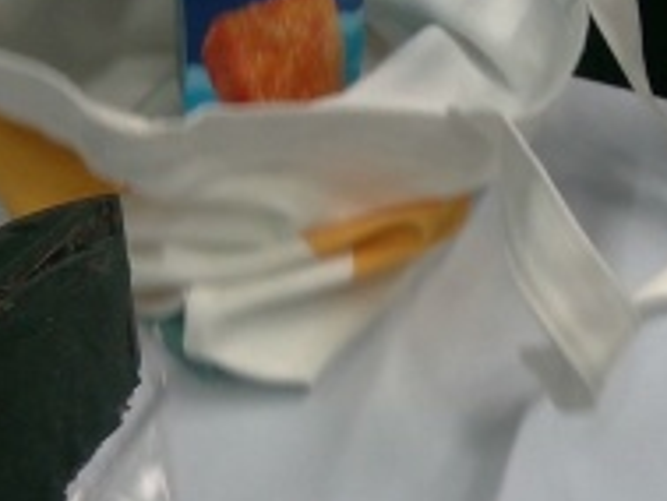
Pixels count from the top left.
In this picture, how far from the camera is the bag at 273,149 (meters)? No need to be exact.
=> around 0.26 meters
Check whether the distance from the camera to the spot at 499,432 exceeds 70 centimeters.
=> no
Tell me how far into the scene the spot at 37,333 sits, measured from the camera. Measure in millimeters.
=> around 73 millimeters
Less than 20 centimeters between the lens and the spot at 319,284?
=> no
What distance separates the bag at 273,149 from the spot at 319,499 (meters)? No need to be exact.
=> around 0.12 meters
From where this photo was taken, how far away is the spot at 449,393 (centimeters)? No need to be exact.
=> around 30 centimeters
